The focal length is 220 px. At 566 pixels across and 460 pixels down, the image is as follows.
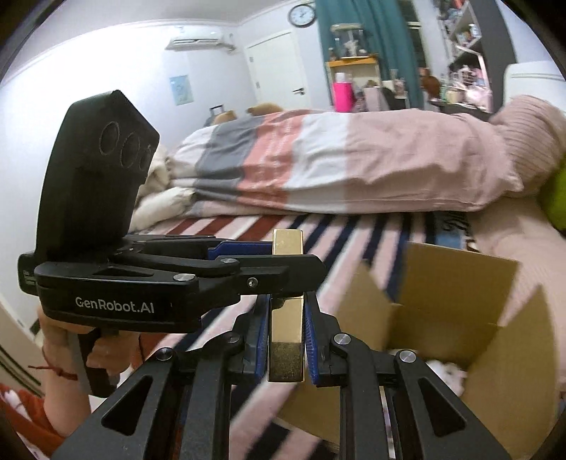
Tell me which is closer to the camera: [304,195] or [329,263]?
[329,263]

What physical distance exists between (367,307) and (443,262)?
0.086m

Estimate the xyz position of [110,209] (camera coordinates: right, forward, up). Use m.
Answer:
(-0.088, 0.085, 0.016)

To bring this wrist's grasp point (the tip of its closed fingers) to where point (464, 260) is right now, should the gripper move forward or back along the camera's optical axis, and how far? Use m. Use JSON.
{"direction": "forward", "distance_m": 0.020}

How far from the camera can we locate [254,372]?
64mm

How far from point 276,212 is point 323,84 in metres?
2.743

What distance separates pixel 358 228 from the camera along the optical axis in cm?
50.8

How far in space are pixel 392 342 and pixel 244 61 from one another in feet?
12.651

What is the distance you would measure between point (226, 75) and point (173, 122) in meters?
1.164

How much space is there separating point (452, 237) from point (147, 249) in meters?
0.551

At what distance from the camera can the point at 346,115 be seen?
23.44 inches

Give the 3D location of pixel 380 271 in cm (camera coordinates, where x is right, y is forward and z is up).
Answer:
(18.5, 37.9, -5.7)

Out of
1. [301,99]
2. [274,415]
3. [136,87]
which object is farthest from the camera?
[301,99]

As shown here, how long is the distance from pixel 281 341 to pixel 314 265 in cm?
4.0

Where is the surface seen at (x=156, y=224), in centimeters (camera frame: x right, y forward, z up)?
(-48.8, 74.7, 6.4)

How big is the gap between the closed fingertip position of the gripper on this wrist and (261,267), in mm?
46

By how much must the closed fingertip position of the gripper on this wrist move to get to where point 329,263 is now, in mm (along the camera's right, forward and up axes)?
(93, 299, -8)

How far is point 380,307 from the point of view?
0.187 metres

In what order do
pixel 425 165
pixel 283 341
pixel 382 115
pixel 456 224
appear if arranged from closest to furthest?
1. pixel 283 341
2. pixel 425 165
3. pixel 456 224
4. pixel 382 115

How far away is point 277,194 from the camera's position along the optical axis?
591 millimetres

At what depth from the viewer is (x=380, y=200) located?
1.501 ft

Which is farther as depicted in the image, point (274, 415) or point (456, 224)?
point (456, 224)

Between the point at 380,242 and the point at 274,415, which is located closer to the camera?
the point at 274,415

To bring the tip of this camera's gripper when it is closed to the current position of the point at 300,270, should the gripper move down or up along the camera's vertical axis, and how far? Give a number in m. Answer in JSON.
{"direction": "up", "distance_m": 0.023}

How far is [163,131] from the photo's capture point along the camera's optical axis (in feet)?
6.474

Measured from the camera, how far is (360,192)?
47.5 cm

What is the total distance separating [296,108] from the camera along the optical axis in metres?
2.786
